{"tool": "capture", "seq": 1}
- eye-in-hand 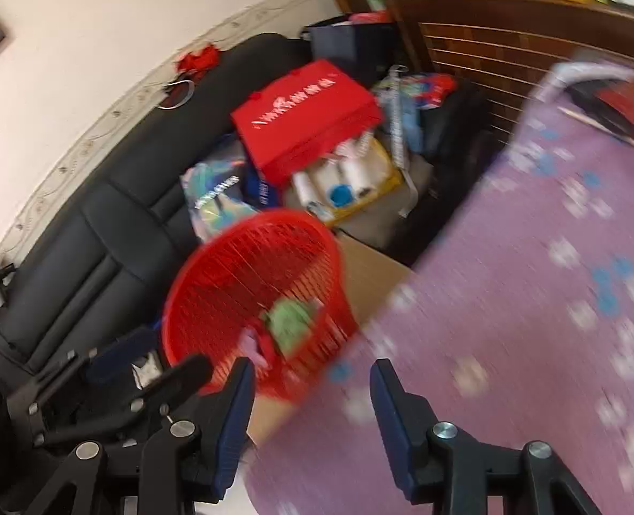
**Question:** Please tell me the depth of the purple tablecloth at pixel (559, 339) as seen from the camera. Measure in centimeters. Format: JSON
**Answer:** {"answer_cm": 19.0}

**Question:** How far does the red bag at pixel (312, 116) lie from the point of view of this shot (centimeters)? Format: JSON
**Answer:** {"answer_cm": 80.4}

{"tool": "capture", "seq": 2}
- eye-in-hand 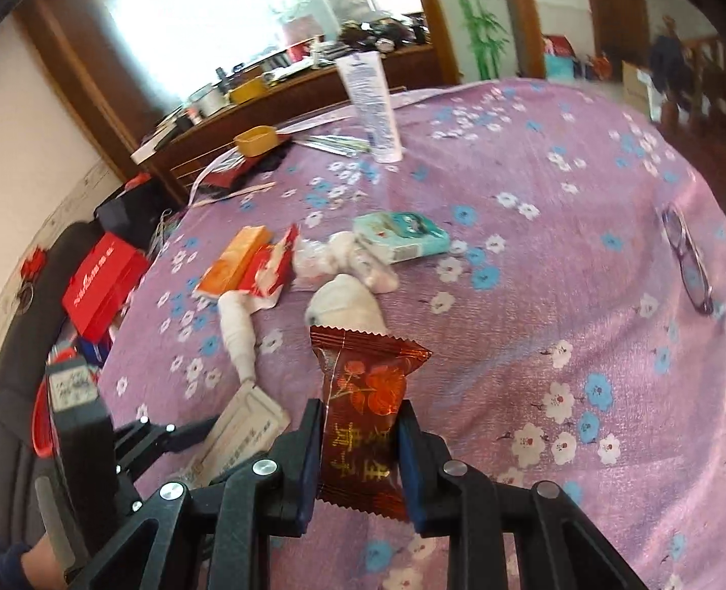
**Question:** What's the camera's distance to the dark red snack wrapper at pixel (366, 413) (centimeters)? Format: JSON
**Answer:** {"answer_cm": 10.2}

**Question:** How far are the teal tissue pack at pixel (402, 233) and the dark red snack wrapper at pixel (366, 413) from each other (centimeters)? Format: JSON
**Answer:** {"answer_cm": 18.7}

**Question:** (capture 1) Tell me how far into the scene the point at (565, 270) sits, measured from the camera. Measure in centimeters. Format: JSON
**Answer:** {"answer_cm": 21.7}

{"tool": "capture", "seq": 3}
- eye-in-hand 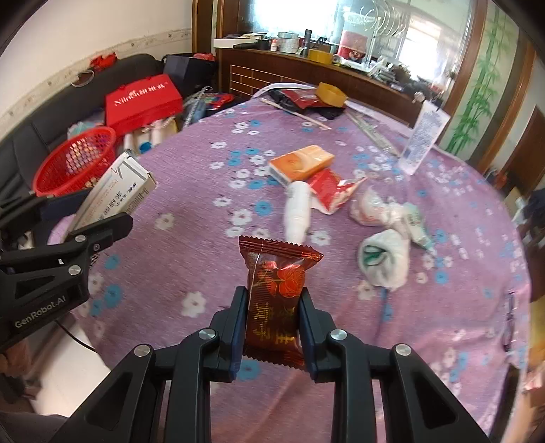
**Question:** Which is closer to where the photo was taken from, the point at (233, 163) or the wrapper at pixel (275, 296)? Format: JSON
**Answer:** {"answer": "wrapper at pixel (275, 296)"}

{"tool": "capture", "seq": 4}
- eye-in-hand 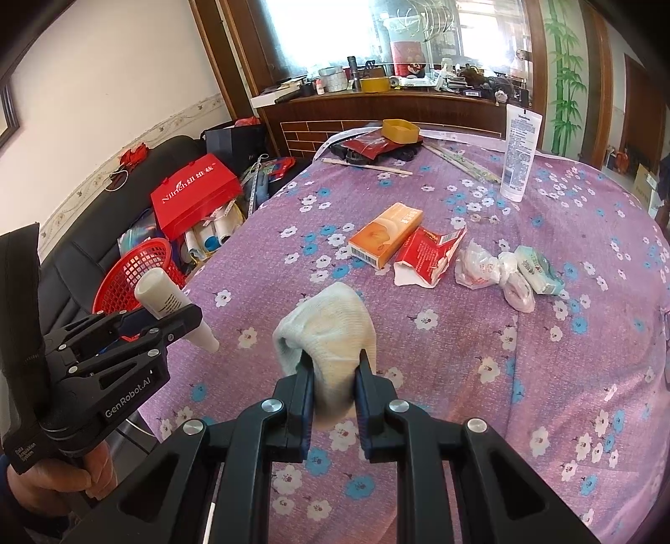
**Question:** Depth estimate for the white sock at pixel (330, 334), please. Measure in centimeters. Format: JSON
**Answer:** {"answer_cm": 11.0}

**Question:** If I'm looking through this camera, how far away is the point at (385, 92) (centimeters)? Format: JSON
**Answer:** {"answer_cm": 67.1}

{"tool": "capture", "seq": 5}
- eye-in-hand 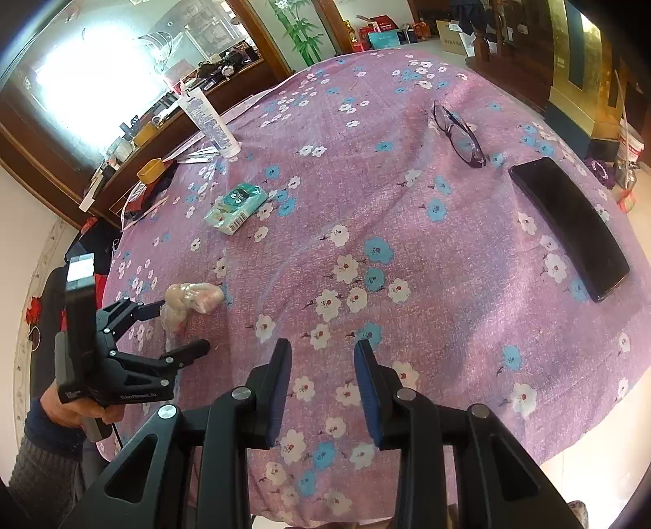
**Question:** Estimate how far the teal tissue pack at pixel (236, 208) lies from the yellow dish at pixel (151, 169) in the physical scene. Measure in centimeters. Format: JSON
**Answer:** {"answer_cm": 37.3}

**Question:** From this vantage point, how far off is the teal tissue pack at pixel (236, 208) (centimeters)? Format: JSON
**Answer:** {"answer_cm": 29.8}

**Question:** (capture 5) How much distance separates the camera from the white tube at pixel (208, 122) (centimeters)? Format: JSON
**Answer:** {"answer_cm": 34.6}

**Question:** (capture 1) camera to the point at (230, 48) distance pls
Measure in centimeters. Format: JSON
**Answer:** {"answer_cm": 112.8}

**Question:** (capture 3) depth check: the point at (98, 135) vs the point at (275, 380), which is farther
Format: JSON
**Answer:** {"answer": "point at (98, 135)"}

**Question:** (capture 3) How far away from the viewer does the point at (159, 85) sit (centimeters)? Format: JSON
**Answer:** {"answer_cm": 79.1}

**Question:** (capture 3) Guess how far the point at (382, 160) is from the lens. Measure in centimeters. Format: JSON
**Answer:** {"answer_cm": 39.2}

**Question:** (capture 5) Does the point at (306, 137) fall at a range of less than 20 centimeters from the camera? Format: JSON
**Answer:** {"answer": false}

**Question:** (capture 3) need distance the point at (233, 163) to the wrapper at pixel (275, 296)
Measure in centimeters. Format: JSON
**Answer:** {"answer_cm": 25.9}

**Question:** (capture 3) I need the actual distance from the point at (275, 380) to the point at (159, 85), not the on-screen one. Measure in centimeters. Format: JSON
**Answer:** {"answer_cm": 116.1}

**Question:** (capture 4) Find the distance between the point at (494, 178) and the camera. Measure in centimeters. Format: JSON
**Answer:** {"answer_cm": 37.2}

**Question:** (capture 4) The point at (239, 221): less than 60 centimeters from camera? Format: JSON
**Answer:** {"answer": false}

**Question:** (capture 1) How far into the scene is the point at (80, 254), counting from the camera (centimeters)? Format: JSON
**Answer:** {"answer_cm": 90.4}

